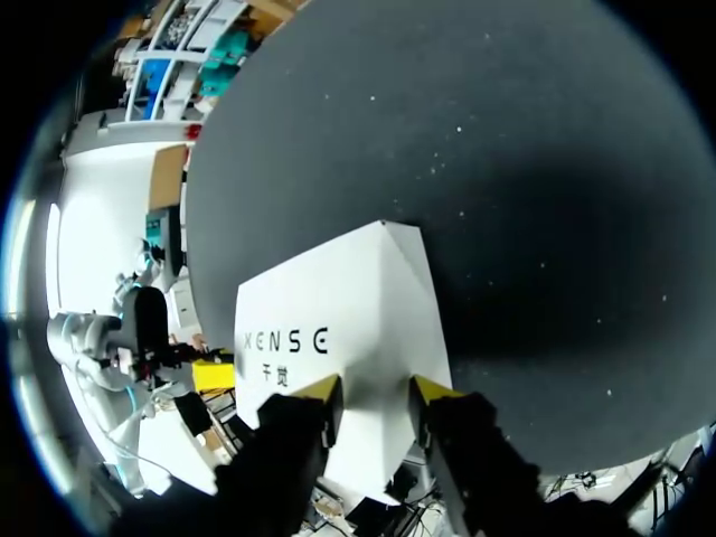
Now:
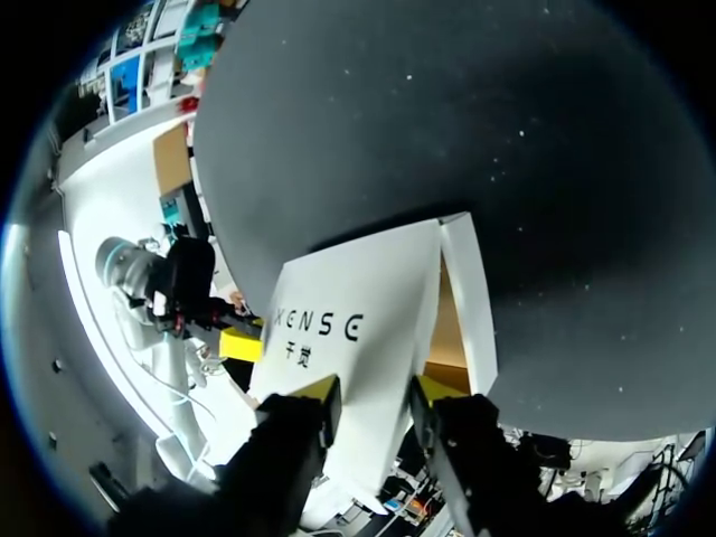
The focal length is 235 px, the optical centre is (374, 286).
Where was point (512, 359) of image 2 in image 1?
[470, 373]
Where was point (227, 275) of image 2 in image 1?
[192, 312]
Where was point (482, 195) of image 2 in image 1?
[425, 187]
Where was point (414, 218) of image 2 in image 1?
[362, 219]
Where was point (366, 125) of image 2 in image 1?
[333, 140]
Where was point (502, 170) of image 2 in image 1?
[442, 162]
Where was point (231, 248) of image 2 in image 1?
[198, 273]
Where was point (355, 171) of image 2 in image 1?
[317, 181]
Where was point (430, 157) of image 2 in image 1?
[380, 160]
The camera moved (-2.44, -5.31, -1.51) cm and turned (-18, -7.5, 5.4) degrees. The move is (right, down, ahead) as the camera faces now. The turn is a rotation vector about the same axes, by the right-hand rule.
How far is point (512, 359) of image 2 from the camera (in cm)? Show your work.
Match in image 1: (470, 373)
Lens distortion: too large to triangulate
Depth ≈ 16.2 cm
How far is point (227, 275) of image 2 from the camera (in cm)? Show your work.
Match in image 1: (192, 312)
Lens distortion: too large to triangulate
Depth ≈ 238.5 cm
